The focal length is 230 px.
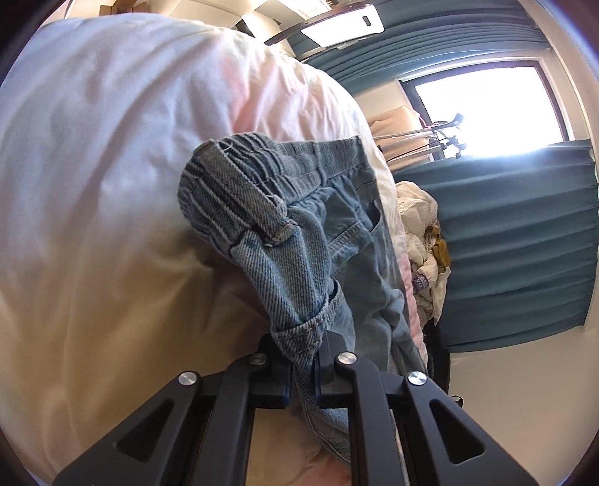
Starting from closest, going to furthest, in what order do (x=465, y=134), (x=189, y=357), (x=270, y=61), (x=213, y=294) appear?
1. (x=189, y=357)
2. (x=213, y=294)
3. (x=270, y=61)
4. (x=465, y=134)

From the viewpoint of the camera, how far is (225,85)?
0.160 meters

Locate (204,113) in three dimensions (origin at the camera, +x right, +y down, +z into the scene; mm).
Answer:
(-75, -114, 146)

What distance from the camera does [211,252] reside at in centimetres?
15.1

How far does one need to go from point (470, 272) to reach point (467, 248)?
20.2 cm

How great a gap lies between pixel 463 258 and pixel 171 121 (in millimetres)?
1837

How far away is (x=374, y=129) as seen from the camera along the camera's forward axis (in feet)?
4.182

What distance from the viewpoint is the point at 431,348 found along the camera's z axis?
1.749 meters

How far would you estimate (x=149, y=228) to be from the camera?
0.114 meters

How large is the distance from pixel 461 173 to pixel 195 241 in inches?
64.16

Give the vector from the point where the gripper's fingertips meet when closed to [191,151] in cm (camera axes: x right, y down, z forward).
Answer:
(-7.8, -11.1, 1.1)

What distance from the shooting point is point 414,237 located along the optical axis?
1135 millimetres

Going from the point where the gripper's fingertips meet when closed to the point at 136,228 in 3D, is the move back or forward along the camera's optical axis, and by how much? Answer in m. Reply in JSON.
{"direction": "back", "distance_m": 0.024}

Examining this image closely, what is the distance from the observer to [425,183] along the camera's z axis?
4.376ft

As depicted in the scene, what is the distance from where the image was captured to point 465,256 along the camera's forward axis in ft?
4.516

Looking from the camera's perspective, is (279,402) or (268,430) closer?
(279,402)

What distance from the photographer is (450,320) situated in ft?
5.384

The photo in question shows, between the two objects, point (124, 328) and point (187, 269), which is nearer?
point (124, 328)

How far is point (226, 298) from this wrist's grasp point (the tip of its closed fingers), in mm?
58

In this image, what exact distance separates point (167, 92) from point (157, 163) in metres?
0.059

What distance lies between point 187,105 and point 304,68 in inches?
12.68

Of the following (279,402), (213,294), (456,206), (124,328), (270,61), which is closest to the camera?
(279,402)

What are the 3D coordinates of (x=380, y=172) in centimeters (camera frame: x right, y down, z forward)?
(20.1, -20.6, 51.4)

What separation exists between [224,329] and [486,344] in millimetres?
2402

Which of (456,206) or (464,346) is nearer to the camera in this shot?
(456,206)

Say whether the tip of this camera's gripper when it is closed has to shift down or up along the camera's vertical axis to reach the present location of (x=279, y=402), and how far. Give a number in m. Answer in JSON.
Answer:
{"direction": "down", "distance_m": 0.019}

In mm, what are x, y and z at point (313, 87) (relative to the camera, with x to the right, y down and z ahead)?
(26, -292, 319)
